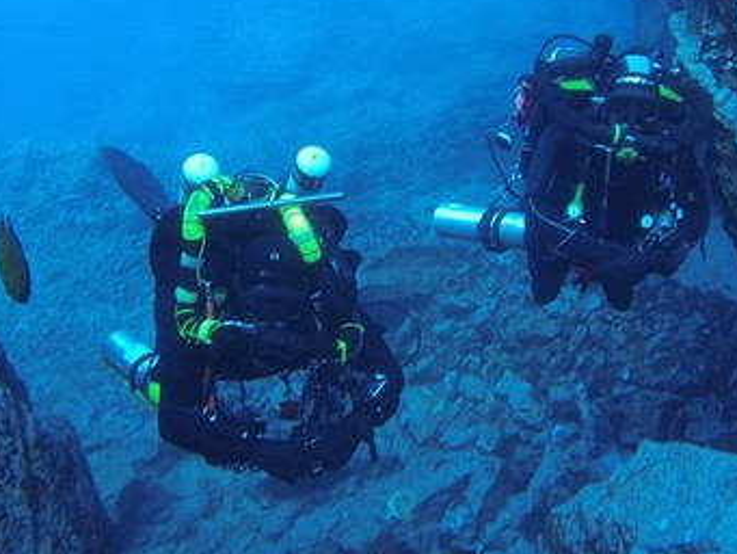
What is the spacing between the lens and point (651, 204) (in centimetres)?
496

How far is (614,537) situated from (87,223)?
14482 millimetres

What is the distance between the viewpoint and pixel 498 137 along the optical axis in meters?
5.87

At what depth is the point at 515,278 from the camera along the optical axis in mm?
10099

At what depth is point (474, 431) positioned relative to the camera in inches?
304

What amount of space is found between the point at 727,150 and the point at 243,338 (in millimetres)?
3855

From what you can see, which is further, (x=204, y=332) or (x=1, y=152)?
(x=1, y=152)

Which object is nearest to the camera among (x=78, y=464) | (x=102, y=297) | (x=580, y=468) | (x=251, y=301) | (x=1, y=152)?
(x=251, y=301)

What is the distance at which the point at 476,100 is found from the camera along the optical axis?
20633 millimetres

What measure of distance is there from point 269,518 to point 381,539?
5.85 feet

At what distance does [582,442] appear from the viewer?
6.84 meters

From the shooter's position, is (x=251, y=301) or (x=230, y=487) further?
(x=230, y=487)

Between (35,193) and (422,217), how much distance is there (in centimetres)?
1024

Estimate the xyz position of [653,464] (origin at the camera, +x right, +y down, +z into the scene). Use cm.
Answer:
(181, 118, 451)

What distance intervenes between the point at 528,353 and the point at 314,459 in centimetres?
471

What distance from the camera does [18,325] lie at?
1359cm

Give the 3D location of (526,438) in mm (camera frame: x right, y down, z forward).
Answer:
(1641, 1642, 7423)

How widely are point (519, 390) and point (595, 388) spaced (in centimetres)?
90

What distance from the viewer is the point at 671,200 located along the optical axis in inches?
197

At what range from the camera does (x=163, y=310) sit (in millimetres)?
4636

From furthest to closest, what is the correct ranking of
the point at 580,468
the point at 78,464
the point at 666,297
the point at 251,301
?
the point at 666,297 > the point at 580,468 > the point at 78,464 > the point at 251,301

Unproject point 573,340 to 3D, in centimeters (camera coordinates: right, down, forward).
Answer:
(239, 73, 823)

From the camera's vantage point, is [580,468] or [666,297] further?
[666,297]
